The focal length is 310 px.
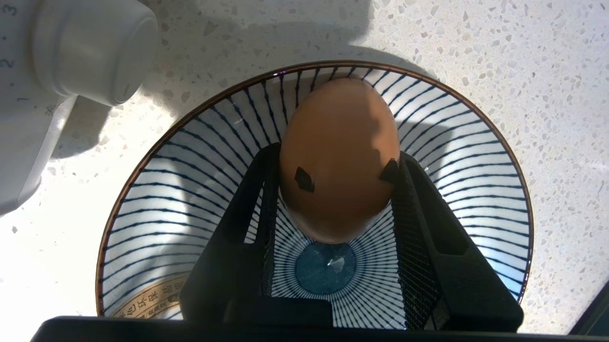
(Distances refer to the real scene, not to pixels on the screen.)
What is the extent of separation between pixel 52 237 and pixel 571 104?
26.4 centimetres

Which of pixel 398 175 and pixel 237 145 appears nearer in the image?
pixel 398 175

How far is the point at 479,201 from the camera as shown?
0.153 meters

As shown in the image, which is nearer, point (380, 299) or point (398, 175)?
point (398, 175)

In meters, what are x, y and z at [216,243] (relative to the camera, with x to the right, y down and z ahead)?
(-0.023, 0.018, 0.080)

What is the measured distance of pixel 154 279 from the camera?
5.26 inches

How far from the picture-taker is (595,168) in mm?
175

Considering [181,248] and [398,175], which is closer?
[398,175]

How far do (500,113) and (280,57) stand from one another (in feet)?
0.377

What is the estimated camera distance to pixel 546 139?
165 mm

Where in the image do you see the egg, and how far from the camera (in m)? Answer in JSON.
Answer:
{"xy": [339, 156], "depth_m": 0.096}

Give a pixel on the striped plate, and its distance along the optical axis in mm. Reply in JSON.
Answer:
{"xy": [456, 143], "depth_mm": 148}

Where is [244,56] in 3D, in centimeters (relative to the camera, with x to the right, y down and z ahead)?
(-2.6, -4.9, 13.0)

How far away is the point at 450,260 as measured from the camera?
0.249 feet

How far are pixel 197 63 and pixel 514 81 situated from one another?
0.152 metres

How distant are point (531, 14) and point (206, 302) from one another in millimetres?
186

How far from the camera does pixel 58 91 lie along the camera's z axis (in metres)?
0.078

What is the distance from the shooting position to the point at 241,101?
127mm

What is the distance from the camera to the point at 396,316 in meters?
0.163
